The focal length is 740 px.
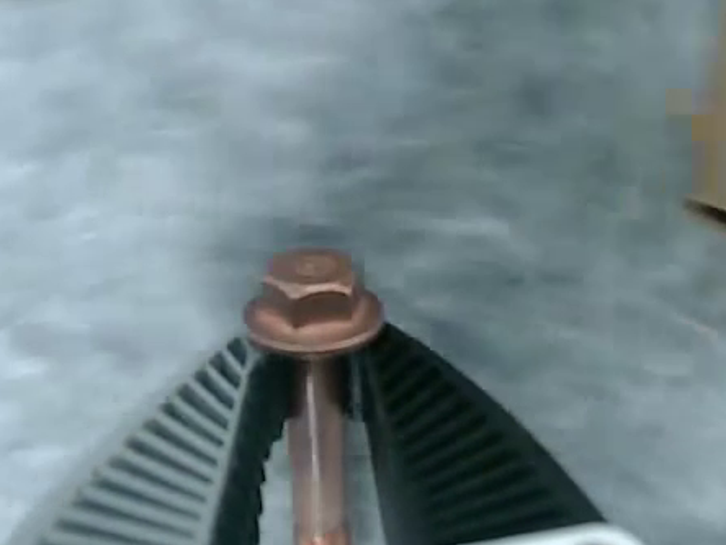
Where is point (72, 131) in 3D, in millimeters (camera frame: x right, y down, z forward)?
(-51, -25, 130)

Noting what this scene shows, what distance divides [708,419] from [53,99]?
13.7 centimetres

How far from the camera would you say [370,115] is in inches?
5.19

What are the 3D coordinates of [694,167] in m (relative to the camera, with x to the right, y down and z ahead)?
(0.061, -0.019, 0.135)

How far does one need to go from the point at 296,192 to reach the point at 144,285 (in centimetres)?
3.3

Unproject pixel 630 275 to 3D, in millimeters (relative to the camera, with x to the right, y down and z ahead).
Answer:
(51, 1, 140)

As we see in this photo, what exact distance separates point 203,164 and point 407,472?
2.70 inches

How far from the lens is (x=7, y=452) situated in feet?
0.46

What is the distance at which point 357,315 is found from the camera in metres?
0.12

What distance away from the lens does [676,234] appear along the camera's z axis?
0.14 m

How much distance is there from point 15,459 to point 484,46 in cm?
11.6

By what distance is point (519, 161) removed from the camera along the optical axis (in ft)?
0.44

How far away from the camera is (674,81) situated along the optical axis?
133mm

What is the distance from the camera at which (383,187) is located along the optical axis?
0.441ft

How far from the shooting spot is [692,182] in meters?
0.14

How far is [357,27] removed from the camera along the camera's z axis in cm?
12.9

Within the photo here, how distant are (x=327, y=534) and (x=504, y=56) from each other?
0.294 feet
